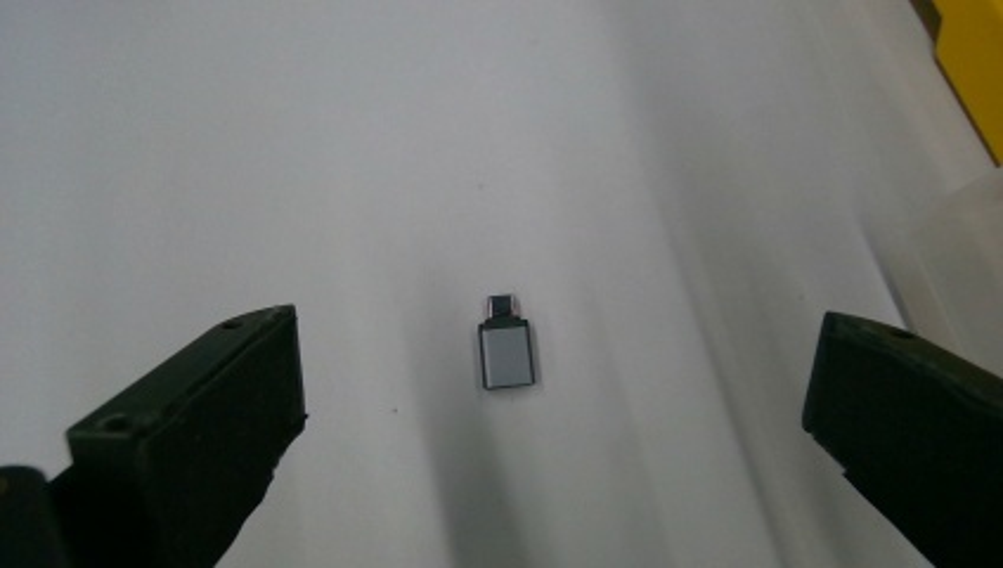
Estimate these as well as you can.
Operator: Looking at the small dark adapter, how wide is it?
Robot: 0.5 inches
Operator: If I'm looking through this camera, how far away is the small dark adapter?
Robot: 5.7 inches
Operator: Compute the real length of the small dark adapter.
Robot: 1.0 inches
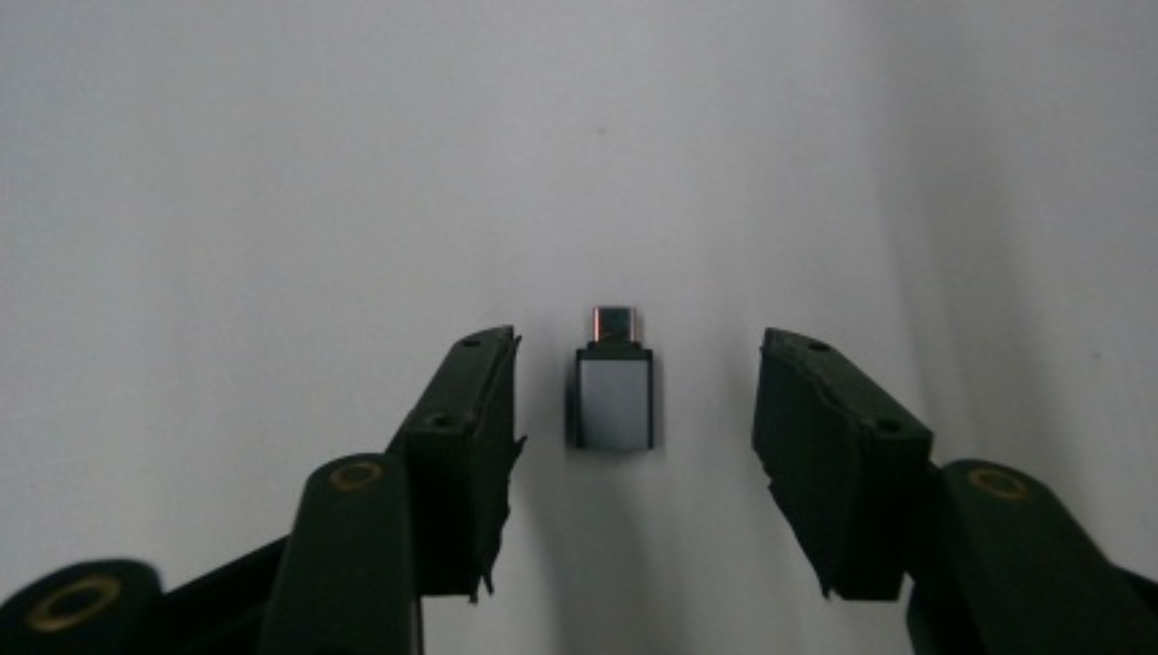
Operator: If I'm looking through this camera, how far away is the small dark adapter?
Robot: 4.3 inches
